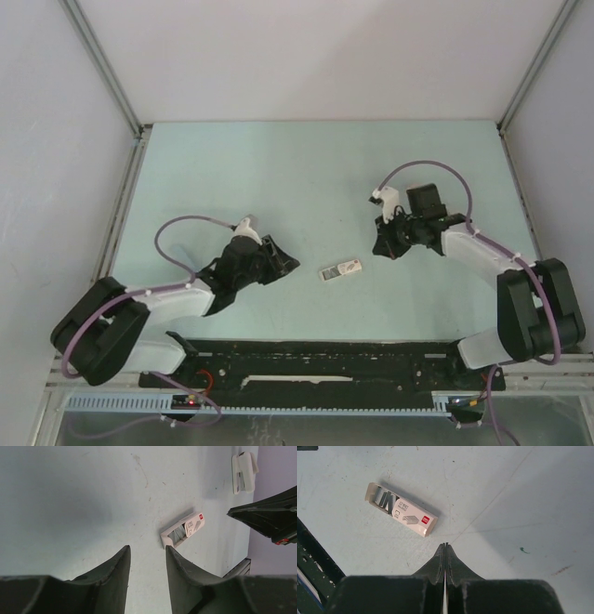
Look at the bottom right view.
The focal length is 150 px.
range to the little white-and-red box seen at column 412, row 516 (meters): 0.19
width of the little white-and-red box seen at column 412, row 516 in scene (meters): 0.03
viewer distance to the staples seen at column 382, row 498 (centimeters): 21
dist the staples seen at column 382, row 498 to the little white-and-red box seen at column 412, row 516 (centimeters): 6
